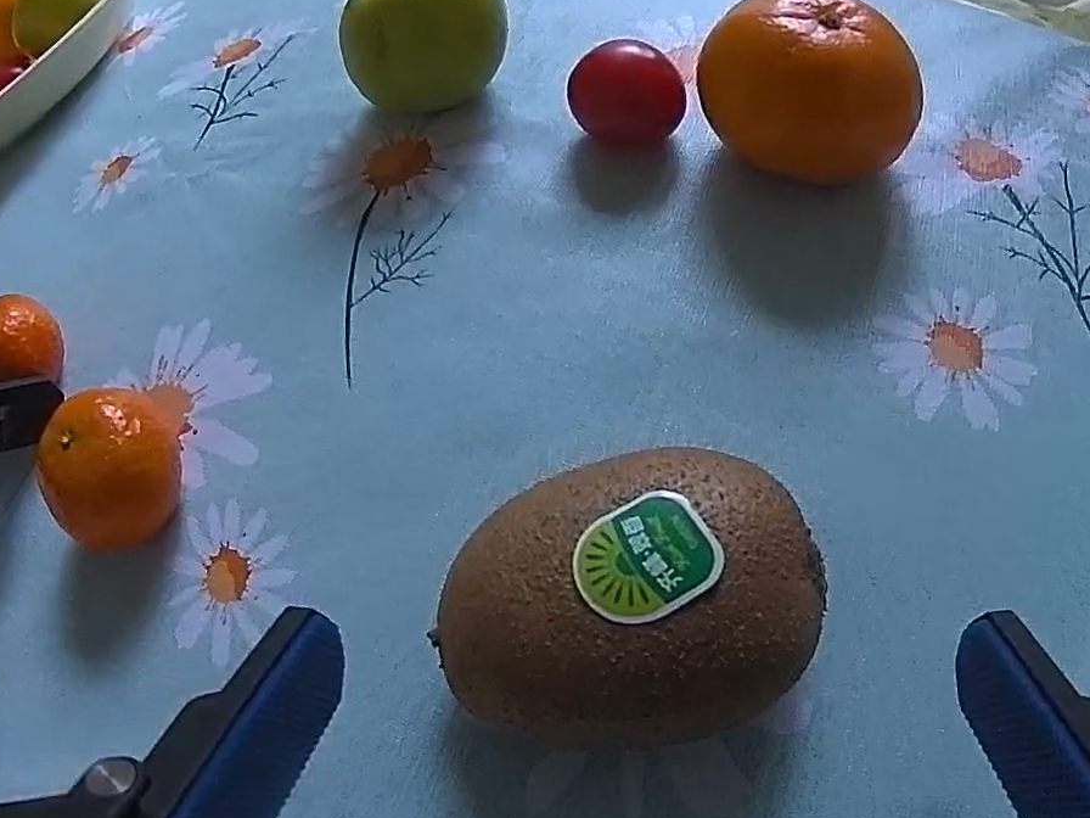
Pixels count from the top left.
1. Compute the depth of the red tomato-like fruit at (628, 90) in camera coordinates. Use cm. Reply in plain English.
Looking through the camera, the red tomato-like fruit at (628, 90) is about 18.6 cm away.
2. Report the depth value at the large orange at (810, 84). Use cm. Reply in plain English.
The large orange at (810, 84) is at a depth of 16.1 cm.
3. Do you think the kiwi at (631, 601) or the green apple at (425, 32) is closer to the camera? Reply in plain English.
Between the green apple at (425, 32) and the kiwi at (631, 601), the nearer to the camera turns out to be the kiwi.
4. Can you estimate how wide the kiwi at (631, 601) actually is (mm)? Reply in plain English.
The span of the kiwi at (631, 601) from edge to edge is 63 mm.
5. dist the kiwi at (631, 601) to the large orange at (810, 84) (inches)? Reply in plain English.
The straight-line distance between the kiwi at (631, 601) and the large orange at (810, 84) is 4.9 in.
